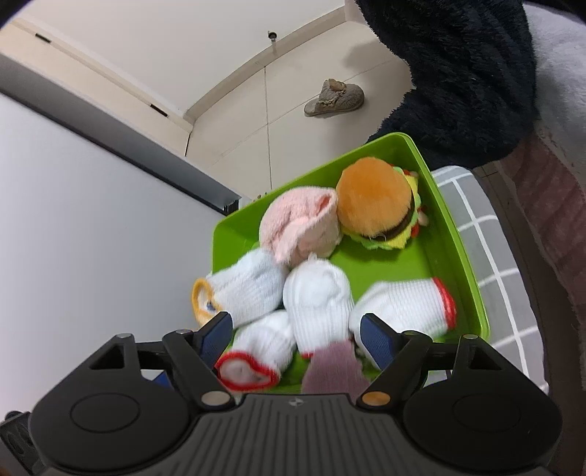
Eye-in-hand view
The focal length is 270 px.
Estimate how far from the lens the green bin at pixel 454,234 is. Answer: approximately 17.3 cm
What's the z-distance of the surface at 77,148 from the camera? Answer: approximately 36.0 cm
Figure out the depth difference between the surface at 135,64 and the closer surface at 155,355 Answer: approximately 92.9 cm
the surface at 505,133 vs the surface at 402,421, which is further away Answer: the surface at 505,133
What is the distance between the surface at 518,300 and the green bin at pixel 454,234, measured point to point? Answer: approximately 9.3 cm
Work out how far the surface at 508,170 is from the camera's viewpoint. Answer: approximately 29.0 cm
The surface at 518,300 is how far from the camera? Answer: approximately 17.1 cm
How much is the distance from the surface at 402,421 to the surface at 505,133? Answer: approximately 26.5 cm
